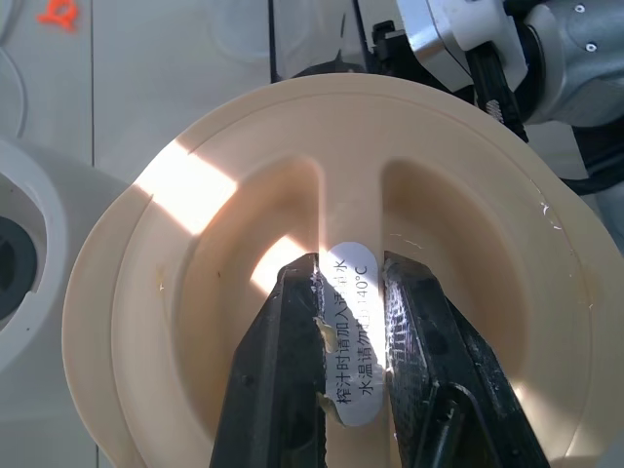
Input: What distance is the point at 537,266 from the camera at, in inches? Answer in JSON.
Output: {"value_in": 3.7}
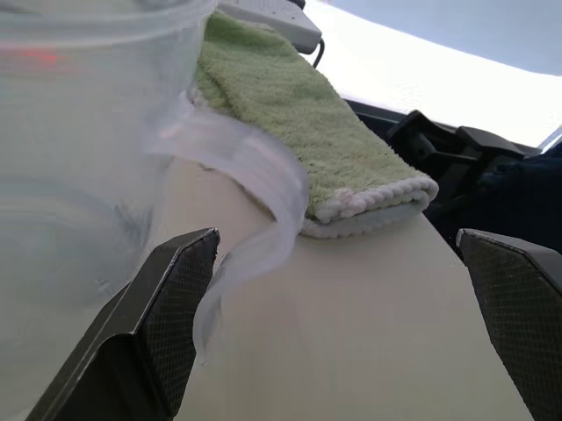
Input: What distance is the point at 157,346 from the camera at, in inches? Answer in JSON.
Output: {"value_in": 2.4}
